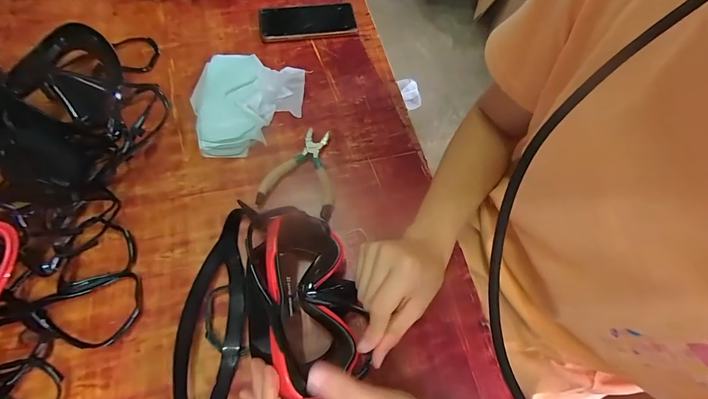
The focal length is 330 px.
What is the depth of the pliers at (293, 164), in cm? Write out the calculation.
Edge pixels: (327, 131), (327, 222)
Physical size parallel to the image plane ≈ 11.6 cm
Size in pixels = 222 - 131 = 91 px
Depth = focal length × physical size / size in pixels = 330 × 11.6 / 91 = 42.1 cm
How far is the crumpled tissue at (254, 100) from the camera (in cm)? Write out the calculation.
Edge pixels: (190, 101), (303, 101)
Physical size parallel to the image plane ≈ 15.3 cm
Size in pixels = 303 - 190 = 113 px
Depth = focal length × physical size / size in pixels = 330 × 15.3 / 113 = 44.7 cm
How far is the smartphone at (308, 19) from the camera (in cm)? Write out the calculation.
Edge pixels: (259, 25), (355, 18)
Physical size parallel to the image plane ≈ 15.9 cm
Size in pixels = √((355 - 259)² + (25 - 18)²) = 96 px
Depth = focal length × physical size / size in pixels = 330 × 15.9 / 96 = 54.7 cm
